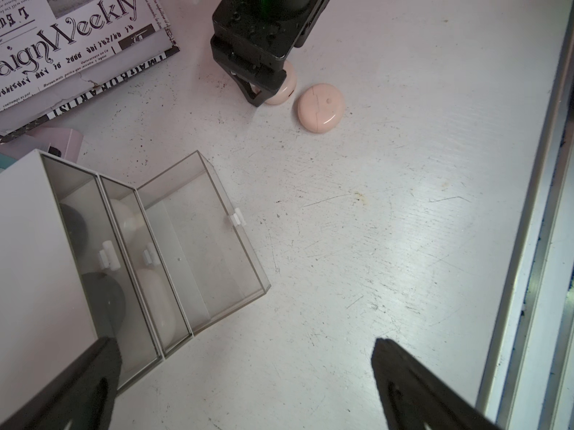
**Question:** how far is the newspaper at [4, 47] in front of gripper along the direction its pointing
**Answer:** 26.2 cm more.

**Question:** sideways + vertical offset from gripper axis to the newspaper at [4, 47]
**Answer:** Move 28.4 cm left and 12.1 cm up.

